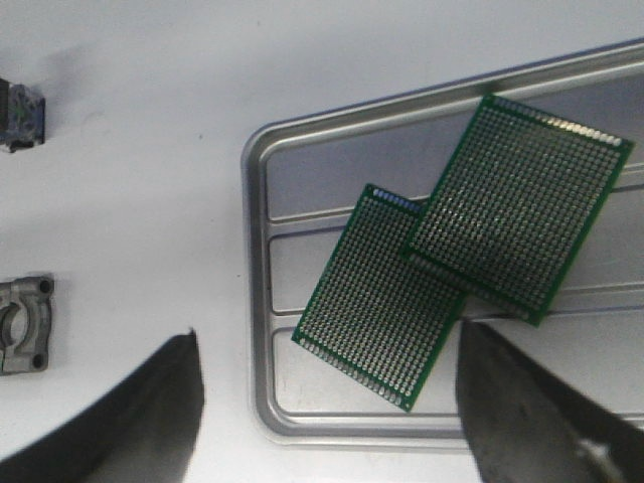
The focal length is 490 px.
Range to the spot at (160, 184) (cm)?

Around 27.4 cm

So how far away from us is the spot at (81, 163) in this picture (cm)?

Around 29.7 cm

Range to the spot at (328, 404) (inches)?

Around 8.5 in

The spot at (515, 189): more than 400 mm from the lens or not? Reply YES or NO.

NO

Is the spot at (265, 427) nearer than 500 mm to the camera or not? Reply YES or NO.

YES

